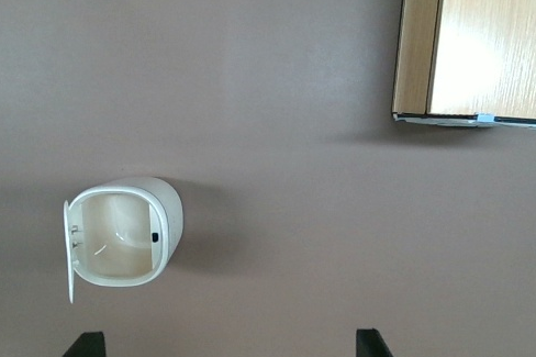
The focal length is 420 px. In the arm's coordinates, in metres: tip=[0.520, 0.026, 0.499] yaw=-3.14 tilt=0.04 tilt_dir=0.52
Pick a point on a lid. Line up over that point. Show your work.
Lid: pixel (71, 252)
Going straight down, the gripper lands at: (269, 167)
Gap right in the picture ≈ -0.248 m
Gap up in the picture ≈ -0.089 m
Picture right, in the arm's axes = (cos(yaw), sin(yaw)) = (cos(-3.14), sin(-3.14)) = (-1.000, -0.002)
Picture up, in the arm's axes = (-sin(yaw), cos(yaw)) = (0.002, -1.000)
Move = gap right * picture right + gap up * picture up = -0.248 * (-1.000, -0.002) + (-0.089) * (0.002, -1.000) = (0.248, 0.089) m
Target = tip + move = (0.520, 0.026) + (0.248, 0.089) = (0.768, 0.115) m
Distance to move = sqrt(0.248^2 + 0.089^2) = 0.263 m
Lined up before the move (within 0.02 m)? 0.263 >= 0.02, so no
